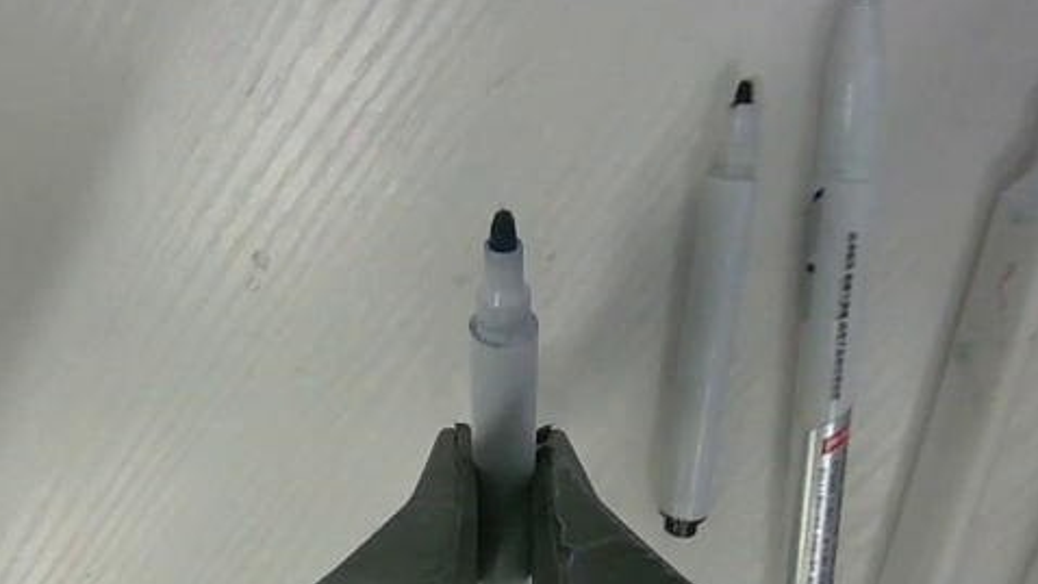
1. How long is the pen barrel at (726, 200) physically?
Approximately 6.8 cm.
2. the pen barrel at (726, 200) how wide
Approximately 1.0 cm.
